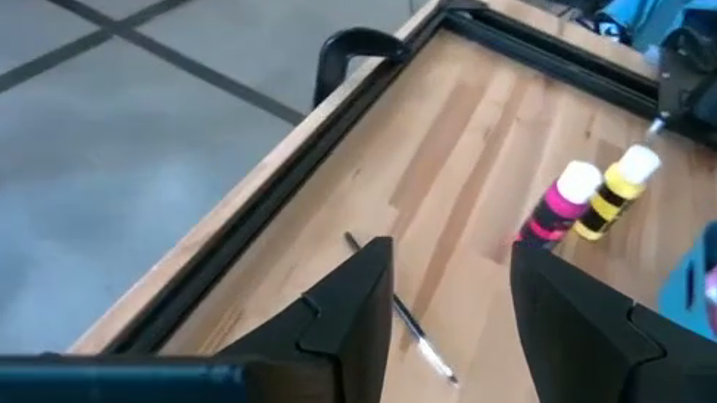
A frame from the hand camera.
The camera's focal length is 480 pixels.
the yellow bottle seen at (620, 186) less than 60 cm from the end effector fingertips
Yes
